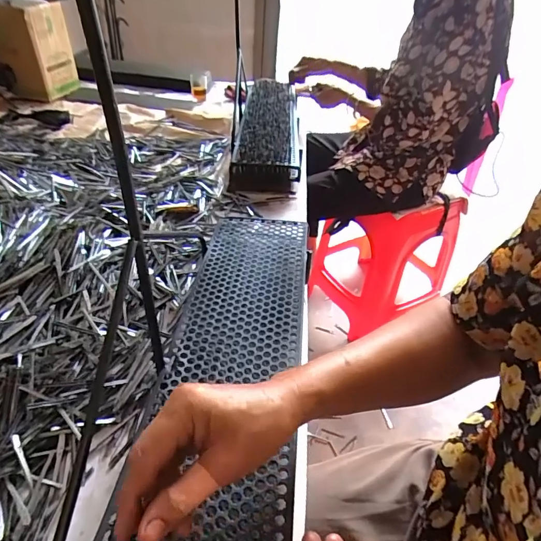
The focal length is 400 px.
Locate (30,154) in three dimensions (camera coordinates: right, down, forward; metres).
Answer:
(-0.463, -0.225, 0.770)

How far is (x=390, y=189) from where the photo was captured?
1069 millimetres

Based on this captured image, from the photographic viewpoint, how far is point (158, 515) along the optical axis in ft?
0.75

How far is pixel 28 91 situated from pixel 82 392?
128.2 cm

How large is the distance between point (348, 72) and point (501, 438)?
1294mm

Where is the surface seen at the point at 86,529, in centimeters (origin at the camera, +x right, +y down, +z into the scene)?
(-16.2, 22.8, 35.3)

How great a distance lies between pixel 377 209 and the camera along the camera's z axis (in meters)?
1.12

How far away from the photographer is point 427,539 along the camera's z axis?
13.35 inches

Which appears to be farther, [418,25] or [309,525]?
[418,25]

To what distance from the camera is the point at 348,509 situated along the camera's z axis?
0.40m

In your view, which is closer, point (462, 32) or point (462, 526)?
point (462, 526)

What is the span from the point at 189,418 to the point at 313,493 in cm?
24.0

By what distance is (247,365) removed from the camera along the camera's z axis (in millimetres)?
419

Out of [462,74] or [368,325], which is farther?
[368,325]

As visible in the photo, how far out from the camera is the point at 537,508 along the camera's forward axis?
22.9 cm

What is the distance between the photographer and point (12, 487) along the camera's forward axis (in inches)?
14.17

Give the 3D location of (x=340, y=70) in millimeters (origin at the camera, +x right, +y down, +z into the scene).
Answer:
(226, -641, 1281)

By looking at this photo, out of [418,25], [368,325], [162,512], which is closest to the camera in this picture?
[162,512]

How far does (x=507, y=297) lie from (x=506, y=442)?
4.17 inches

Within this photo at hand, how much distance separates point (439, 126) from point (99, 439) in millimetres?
976

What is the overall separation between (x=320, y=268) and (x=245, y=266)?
2.829ft

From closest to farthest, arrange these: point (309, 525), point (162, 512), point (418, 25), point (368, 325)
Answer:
point (162, 512) < point (309, 525) < point (418, 25) < point (368, 325)

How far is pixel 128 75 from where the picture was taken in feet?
4.86
